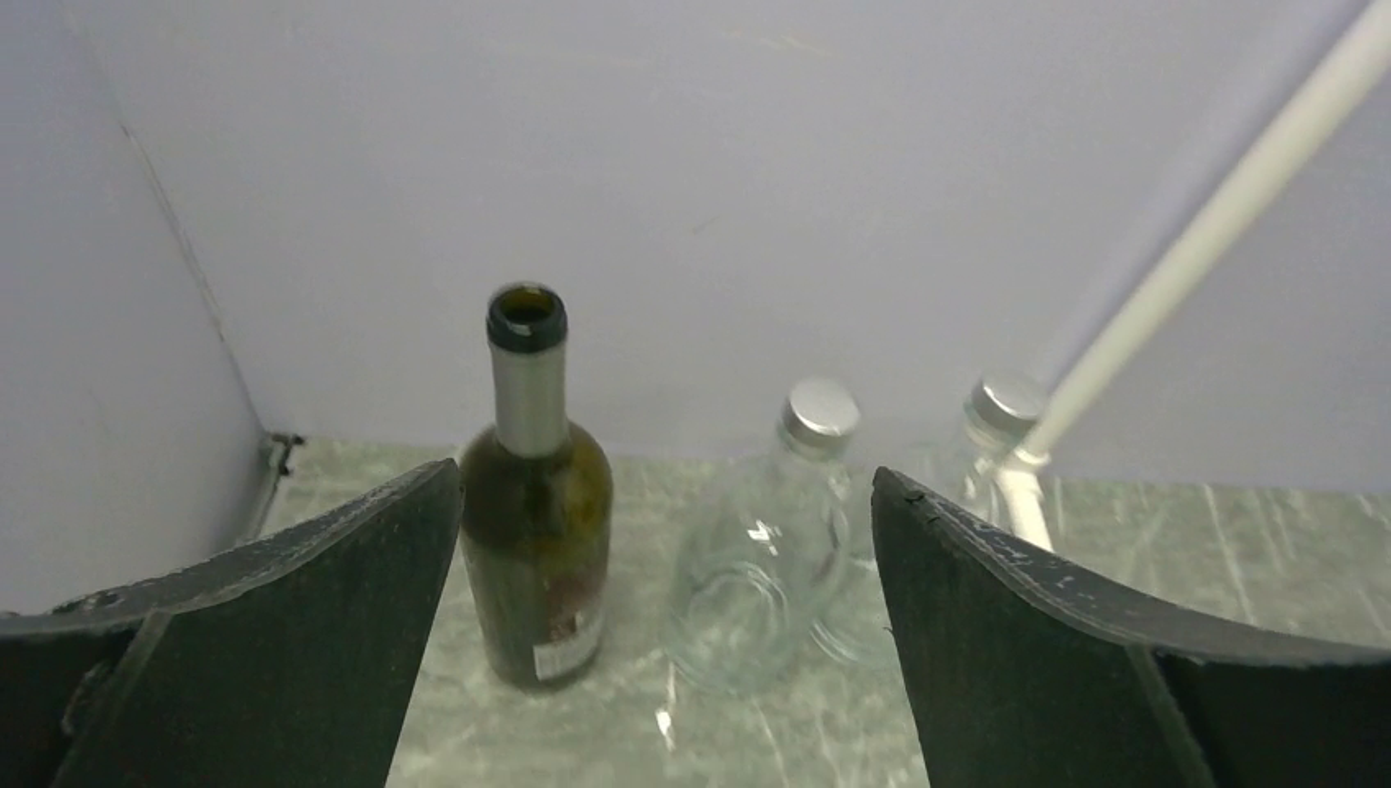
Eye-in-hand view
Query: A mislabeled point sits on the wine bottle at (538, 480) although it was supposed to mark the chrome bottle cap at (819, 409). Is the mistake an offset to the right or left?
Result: left
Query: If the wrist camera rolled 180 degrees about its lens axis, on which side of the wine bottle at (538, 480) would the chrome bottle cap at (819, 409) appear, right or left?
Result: left
